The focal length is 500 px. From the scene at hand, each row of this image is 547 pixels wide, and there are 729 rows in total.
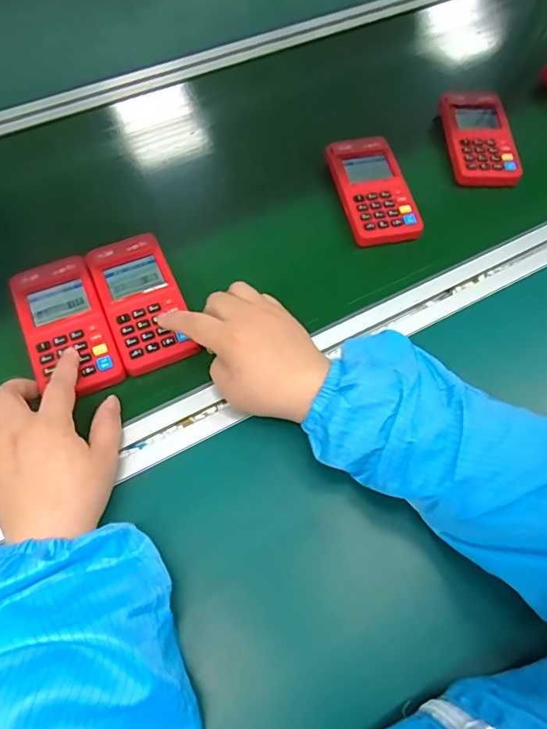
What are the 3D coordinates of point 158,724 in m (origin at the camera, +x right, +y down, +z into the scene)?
(-0.069, 0.215, 0.298)

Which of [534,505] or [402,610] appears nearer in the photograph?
[534,505]

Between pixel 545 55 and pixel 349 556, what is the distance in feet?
3.537

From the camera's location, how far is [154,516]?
1.256ft

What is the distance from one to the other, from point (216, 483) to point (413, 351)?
0.190 m

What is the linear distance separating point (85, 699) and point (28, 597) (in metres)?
0.066

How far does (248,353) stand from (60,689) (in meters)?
0.232

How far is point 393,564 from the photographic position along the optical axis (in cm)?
37.9

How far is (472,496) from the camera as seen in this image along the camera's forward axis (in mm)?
323

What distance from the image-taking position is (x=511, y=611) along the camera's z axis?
34.4cm

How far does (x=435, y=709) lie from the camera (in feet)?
0.900

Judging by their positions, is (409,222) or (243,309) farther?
(409,222)

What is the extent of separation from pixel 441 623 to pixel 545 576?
101 millimetres

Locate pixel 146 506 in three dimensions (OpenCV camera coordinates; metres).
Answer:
(-0.097, 0.109, 0.382)

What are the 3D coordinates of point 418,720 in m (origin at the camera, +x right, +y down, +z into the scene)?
(0.080, 0.196, 0.274)

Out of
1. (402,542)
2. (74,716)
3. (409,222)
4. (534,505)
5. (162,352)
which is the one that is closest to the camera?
(74,716)

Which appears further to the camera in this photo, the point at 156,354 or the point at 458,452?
the point at 156,354

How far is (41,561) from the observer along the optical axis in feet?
0.937

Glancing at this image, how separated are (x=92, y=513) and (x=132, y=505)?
40 millimetres

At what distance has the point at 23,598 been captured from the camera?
0.294 meters

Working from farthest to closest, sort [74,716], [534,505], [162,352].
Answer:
[162,352] → [534,505] → [74,716]

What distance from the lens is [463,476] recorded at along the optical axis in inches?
12.79

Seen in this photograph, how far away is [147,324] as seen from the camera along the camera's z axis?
43.9 centimetres
